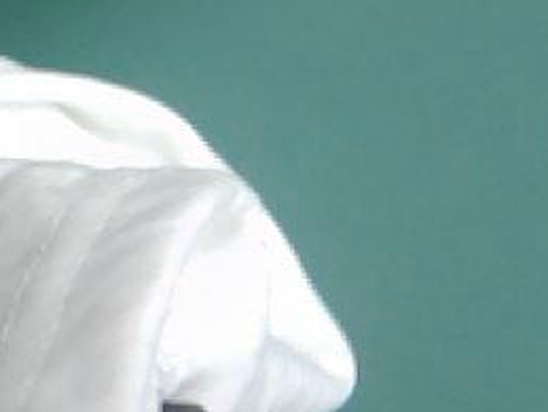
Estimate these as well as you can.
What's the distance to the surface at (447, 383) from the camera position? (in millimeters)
About 285 millimeters from the camera.

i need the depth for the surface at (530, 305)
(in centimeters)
Approximately 29.6 centimeters.

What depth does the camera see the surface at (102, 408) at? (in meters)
Roughly 0.106 meters.

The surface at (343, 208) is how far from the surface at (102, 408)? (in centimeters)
My estimate is 18.9 centimeters.

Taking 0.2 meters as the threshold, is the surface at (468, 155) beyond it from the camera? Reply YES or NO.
YES

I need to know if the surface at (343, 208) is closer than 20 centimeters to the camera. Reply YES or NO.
NO

